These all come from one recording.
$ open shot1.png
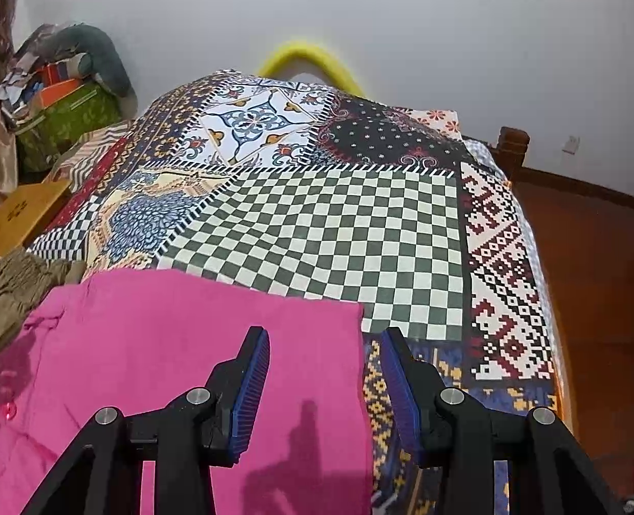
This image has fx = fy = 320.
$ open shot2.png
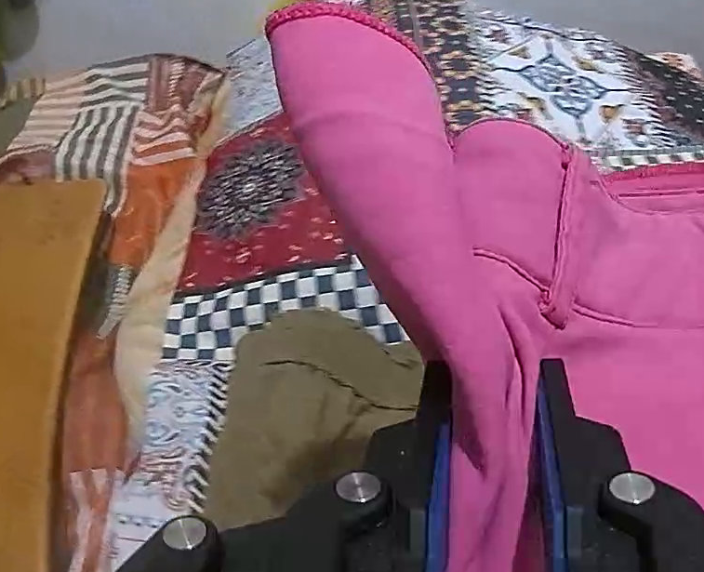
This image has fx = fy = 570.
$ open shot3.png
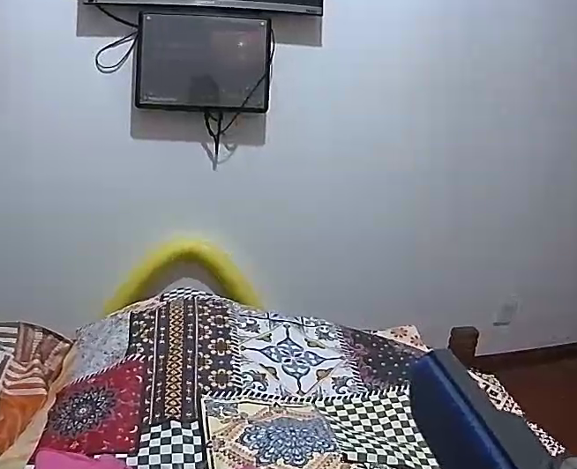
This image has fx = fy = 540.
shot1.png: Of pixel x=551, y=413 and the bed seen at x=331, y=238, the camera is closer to pixel x=551, y=413.
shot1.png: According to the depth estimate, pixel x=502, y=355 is 197 mm from the camera.
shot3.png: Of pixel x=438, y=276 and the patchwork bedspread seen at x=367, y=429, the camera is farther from pixel x=438, y=276.
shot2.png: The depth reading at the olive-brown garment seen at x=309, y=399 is 323 mm.
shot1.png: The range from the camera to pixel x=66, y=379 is 166 mm.
